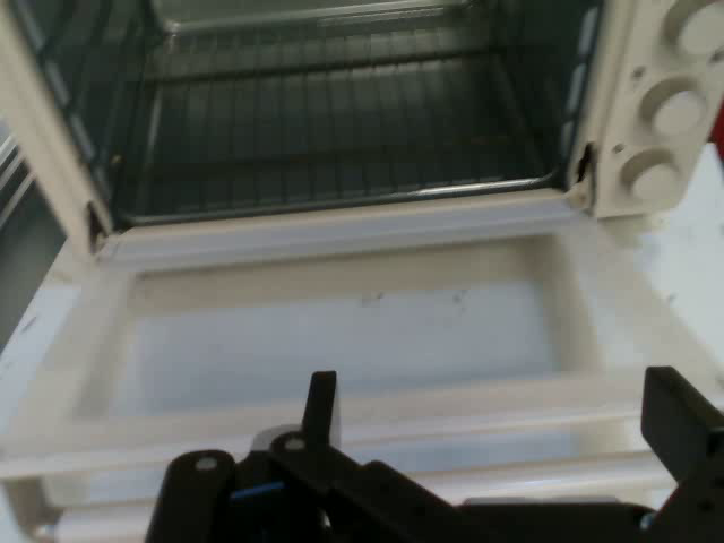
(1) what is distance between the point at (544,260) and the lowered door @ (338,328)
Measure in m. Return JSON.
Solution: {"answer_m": 0.176}
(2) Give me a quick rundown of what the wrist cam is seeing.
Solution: A cream-colored toaster oven sits on a white surface with its glass-paneled door folded down. Inside the dark cavity there's a wire rack, and three round knobs run down the right side of the front. Black gripper fingers show at the bottom of the frame, and the image is a bit blurry.
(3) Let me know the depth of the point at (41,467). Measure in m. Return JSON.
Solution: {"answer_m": 0.344}
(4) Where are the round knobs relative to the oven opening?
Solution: They're on the panel just to the right of the opening.
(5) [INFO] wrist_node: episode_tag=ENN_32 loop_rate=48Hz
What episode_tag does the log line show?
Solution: The episode_tag is ENN_32.
